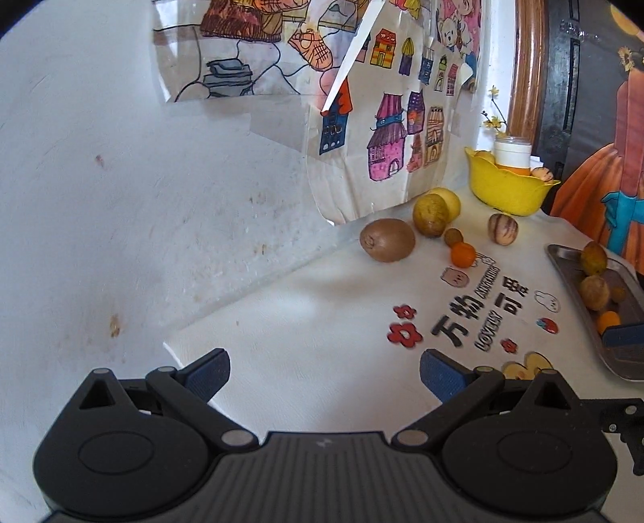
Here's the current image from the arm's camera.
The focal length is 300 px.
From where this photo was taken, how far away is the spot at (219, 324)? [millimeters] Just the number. 230
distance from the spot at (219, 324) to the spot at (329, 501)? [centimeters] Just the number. 20.9
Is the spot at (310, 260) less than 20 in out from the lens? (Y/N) Y
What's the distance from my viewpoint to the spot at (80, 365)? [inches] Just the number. 6.5
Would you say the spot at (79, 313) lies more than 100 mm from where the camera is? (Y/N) Y
